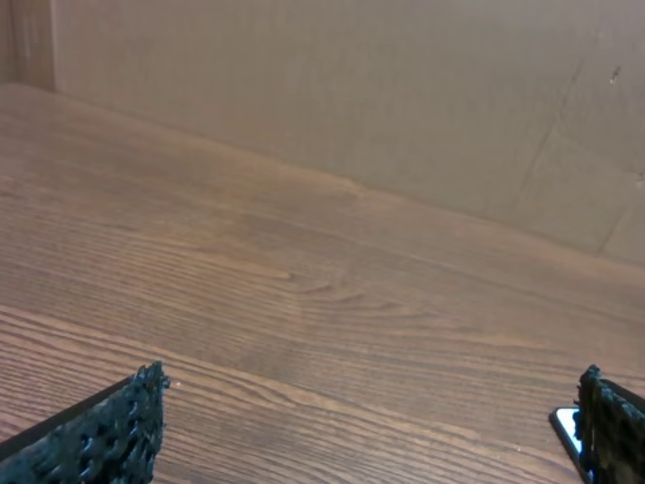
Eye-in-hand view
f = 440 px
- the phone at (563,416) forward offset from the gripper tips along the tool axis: 16.9 centimetres
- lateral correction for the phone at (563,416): Right
